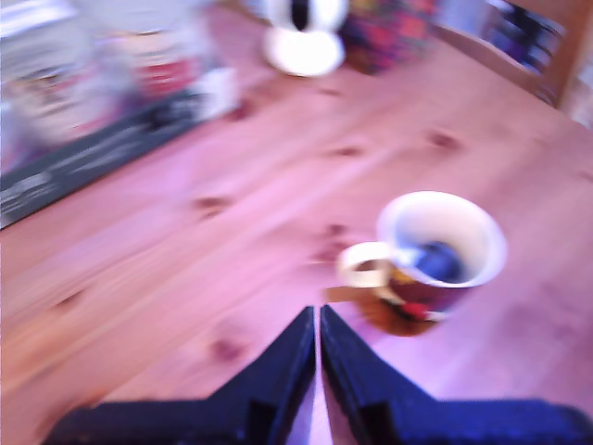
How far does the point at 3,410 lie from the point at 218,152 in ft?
0.94

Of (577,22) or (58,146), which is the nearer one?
(58,146)

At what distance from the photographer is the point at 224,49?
55.0cm

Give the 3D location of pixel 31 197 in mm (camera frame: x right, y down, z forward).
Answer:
(-237, -23, 381)

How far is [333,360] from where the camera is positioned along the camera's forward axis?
0.10 m

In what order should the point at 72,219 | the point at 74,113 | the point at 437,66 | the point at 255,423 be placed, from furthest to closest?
the point at 437,66, the point at 72,219, the point at 74,113, the point at 255,423

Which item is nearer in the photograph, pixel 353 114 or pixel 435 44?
pixel 353 114

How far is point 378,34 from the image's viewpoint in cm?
48.6

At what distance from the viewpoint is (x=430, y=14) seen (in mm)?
497

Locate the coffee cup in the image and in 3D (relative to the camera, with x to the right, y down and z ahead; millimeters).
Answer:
(436, 255), at (118, 27, 351)

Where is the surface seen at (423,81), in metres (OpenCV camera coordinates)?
(0.160, -0.177, 0.528)

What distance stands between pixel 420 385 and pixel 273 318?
0.12 m

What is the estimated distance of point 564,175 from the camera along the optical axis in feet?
1.46

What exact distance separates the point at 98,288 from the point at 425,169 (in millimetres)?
334

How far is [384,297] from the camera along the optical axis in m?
0.34

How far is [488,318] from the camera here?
0.35m

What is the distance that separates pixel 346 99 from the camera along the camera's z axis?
50.4 centimetres

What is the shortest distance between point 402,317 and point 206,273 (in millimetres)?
170
